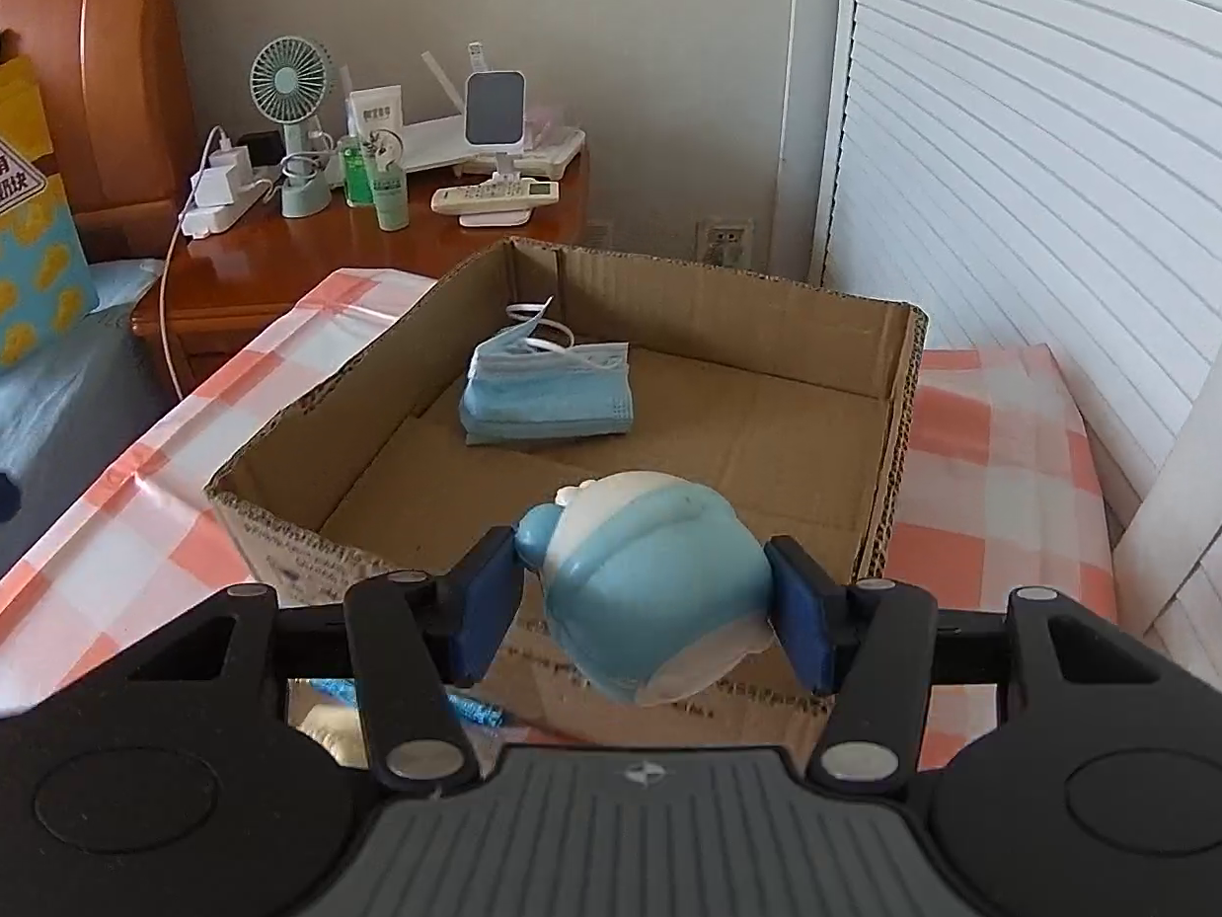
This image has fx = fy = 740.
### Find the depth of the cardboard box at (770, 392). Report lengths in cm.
The depth is 41.2cm.

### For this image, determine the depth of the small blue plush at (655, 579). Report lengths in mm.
That's 116mm.

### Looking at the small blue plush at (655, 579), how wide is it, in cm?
About 3.9cm, judging by the image.

